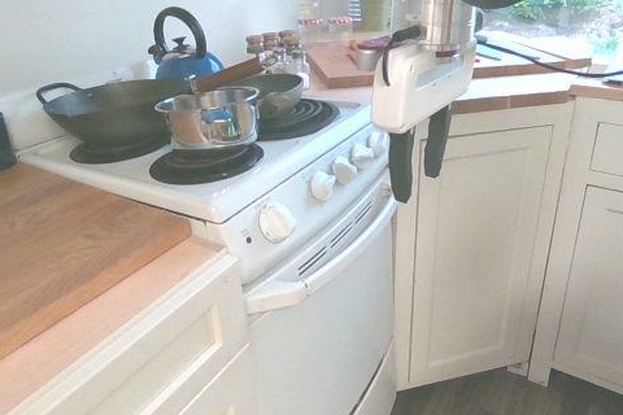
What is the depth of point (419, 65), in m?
0.512
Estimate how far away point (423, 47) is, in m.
0.519
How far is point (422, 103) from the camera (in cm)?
53.8
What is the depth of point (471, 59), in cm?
62.7
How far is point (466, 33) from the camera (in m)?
0.530
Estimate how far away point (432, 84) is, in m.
0.551
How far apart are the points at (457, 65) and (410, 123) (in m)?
0.114
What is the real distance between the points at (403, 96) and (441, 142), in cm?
16.2
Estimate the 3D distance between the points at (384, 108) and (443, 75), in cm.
10.7
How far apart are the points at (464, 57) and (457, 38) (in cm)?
10.1
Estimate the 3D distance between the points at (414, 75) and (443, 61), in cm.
7.8
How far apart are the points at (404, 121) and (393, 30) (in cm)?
10.6
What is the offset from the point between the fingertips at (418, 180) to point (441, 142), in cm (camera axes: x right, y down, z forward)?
3.1, -4.8, 1.0
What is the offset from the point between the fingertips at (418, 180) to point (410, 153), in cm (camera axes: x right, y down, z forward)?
-2.2, -3.3, -6.6
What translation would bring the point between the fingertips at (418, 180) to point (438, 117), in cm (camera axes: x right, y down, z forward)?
2.4, -7.8, 0.3
